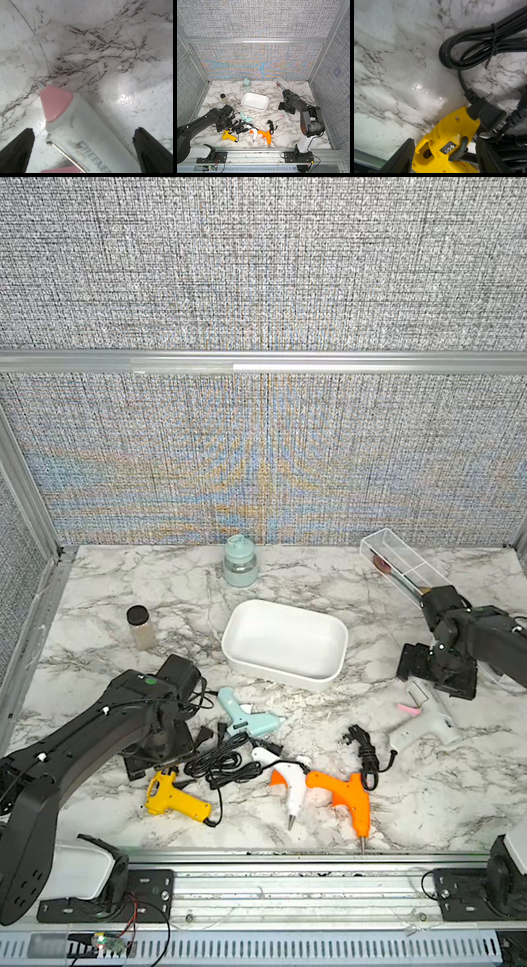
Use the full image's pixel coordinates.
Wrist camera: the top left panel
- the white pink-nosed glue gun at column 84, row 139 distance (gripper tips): 0.005 m.
